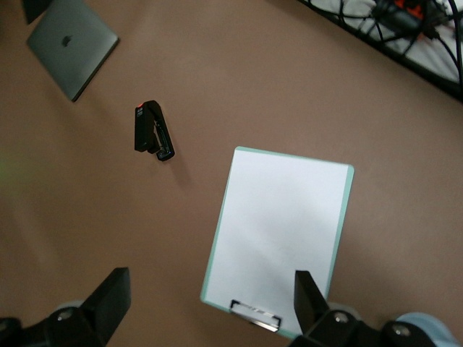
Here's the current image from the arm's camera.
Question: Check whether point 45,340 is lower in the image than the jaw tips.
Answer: Yes.

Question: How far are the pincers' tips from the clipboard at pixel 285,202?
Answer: Close to 35.8 cm.

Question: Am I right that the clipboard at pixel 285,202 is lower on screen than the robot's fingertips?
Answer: No.

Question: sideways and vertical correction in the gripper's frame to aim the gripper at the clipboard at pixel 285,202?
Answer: It's 10.8 cm right and 3.0 cm down in the gripper's frame.

